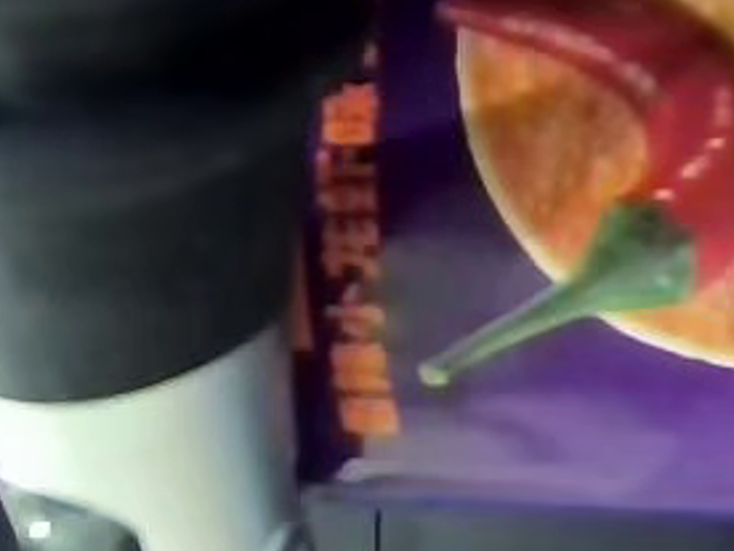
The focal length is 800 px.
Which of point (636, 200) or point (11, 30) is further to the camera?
point (636, 200)

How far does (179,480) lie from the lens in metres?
0.07

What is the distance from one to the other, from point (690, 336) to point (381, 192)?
0.104 feet

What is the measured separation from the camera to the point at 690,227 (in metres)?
0.07

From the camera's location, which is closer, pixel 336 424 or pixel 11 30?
pixel 11 30

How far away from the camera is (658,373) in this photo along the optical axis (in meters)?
0.07

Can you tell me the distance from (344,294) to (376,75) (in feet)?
0.07

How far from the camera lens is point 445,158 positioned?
0.07m

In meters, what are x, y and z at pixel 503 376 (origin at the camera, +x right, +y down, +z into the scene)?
(0.013, 0.010, 0.078)

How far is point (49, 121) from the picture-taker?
0.05m

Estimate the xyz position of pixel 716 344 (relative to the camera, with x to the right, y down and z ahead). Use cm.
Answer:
(3.3, 0.7, 7.3)

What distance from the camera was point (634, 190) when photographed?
70 millimetres

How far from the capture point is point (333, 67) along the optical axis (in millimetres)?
60

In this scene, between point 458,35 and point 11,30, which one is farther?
point 458,35

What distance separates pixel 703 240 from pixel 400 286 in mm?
28

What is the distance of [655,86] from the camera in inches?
2.69

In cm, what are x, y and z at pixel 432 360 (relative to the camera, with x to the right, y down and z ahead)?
(0.6, 0.8, 7.8)

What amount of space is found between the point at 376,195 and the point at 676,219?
2.7cm

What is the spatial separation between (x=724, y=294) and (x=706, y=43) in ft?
0.07

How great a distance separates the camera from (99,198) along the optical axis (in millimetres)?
55
